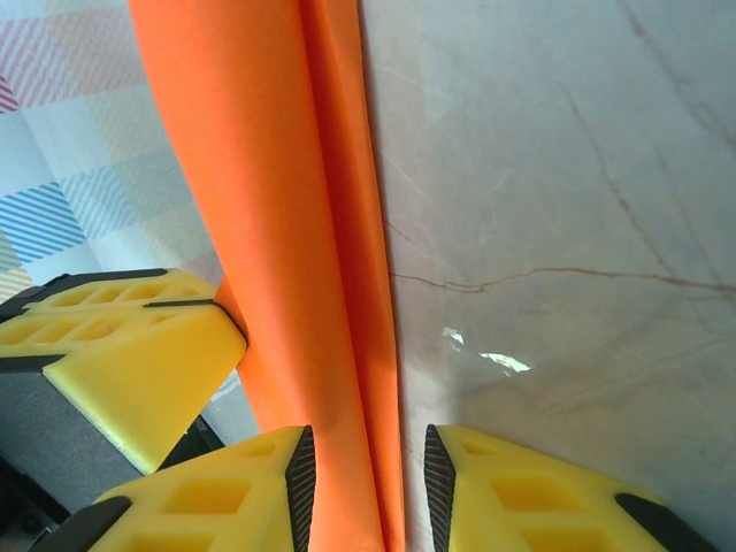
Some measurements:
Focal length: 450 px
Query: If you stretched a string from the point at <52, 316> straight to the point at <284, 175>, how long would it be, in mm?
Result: I'd say 92 mm.
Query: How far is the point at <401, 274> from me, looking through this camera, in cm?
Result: It's roughly 8.4 cm from the lens.
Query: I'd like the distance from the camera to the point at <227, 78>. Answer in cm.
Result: I'd estimate 6.2 cm.
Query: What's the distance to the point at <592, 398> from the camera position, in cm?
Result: Close to 6.3 cm.
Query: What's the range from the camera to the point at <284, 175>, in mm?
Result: That's 69 mm.
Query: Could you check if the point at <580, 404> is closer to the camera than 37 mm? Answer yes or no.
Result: no
